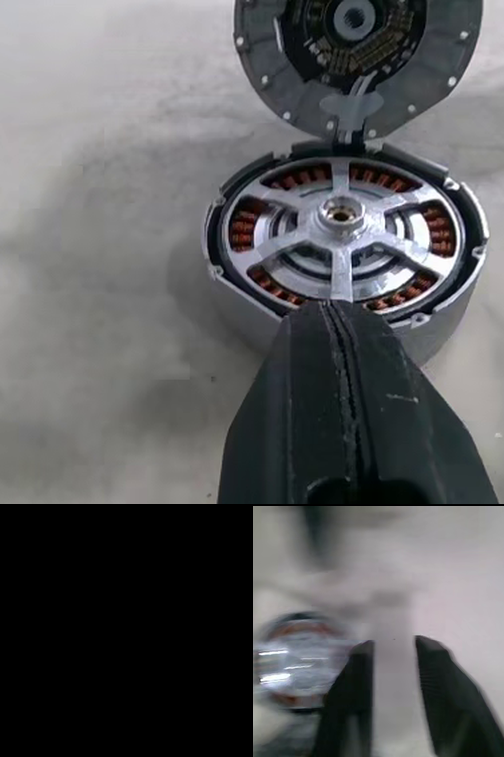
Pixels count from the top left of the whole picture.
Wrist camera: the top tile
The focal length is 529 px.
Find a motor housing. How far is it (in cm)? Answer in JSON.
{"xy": [436, 326], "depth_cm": 15.0}
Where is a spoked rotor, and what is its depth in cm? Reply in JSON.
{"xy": [338, 215], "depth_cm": 17.2}
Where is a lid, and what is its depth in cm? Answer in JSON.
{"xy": [358, 19], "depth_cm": 17.2}
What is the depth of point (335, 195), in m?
0.172
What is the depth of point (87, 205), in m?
0.232
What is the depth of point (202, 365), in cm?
17.3
